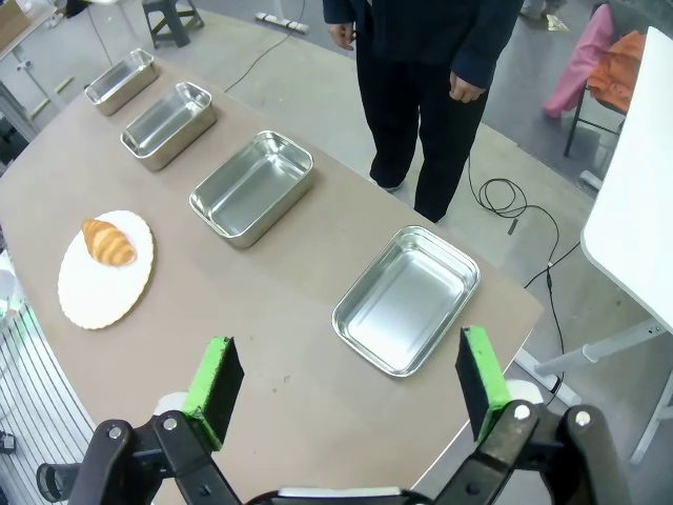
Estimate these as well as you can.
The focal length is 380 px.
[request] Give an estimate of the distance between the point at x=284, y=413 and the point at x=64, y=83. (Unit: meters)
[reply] Around 3.285 meters.
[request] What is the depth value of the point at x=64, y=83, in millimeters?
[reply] Somewhere near 2306 millimeters.
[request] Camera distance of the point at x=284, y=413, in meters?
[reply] Depth: 0.473 meters.
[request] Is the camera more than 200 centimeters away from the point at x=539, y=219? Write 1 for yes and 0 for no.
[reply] 0
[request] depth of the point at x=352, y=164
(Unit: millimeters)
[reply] Around 1724 millimeters.
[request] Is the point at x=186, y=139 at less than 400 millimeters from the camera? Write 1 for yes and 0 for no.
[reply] 0
